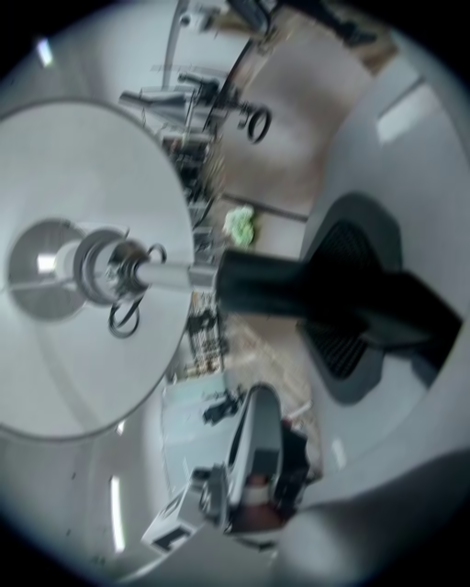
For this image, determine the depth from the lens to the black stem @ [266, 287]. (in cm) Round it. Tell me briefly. Approximately 7 centimeters.
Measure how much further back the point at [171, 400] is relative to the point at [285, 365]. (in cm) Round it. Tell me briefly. 207 centimeters.
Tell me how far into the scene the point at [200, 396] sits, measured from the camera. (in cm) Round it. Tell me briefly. 392 centimeters or so.
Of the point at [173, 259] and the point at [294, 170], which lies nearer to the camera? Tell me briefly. Should be the point at [173, 259].
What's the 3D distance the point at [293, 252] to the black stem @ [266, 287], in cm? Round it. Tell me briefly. Straight line: 33 centimeters.
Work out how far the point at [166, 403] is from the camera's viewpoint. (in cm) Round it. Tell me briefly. Maybe 354 centimeters.
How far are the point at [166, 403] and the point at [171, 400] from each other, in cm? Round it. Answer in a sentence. It comes to 18 centimeters.
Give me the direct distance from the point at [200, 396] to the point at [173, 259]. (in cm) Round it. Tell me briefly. Approximately 520 centimeters.
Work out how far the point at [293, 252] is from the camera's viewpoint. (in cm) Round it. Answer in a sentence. I'd say 35 centimeters.
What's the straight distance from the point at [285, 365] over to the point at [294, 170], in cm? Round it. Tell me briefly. About 184 centimeters apart.
